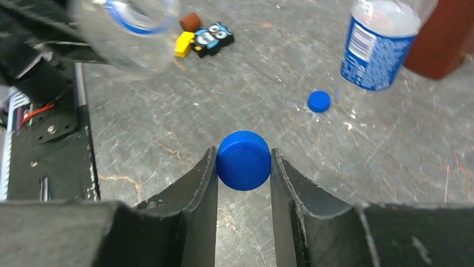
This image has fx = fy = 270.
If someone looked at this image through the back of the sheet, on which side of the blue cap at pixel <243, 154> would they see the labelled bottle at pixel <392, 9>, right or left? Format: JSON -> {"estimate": "left"}
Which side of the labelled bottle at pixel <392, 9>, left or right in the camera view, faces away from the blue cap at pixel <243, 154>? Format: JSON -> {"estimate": "right"}
